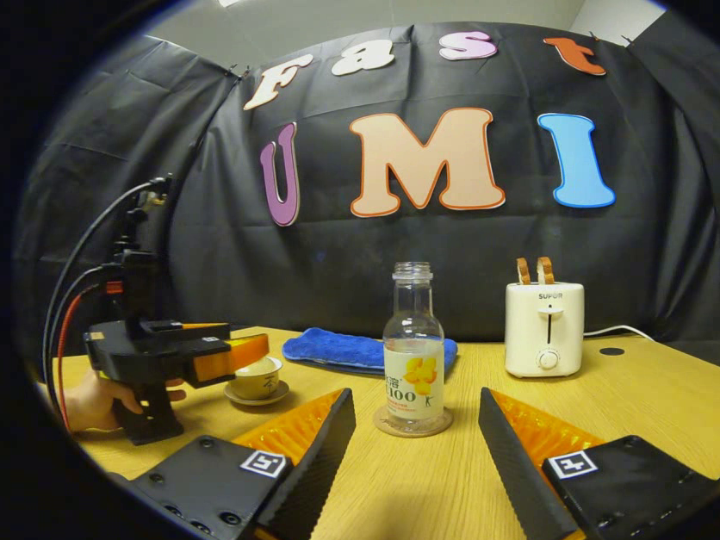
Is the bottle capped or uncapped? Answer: Uncapped
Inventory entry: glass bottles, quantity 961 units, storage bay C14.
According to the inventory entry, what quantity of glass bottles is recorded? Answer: 961 units
Of the spot at (x=575, y=374) and the coaster @ (x=413, y=424), which has the smaller depth? Answer: the coaster @ (x=413, y=424)
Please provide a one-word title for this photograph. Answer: Robotics
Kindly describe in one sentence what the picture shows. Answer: Two black and orange gripper jaws face a clear bottle on a wooden table, with a white toaster holding bread, a blue towel, a cup on a saucer and a hand holding another gripper device, in front of a black backdrop with colourful letters.
Can you tell how far the toaster @ (x=544, y=327) is from the camera? Give it in centimeters. Roughly is fine. Answer: approx. 34 cm
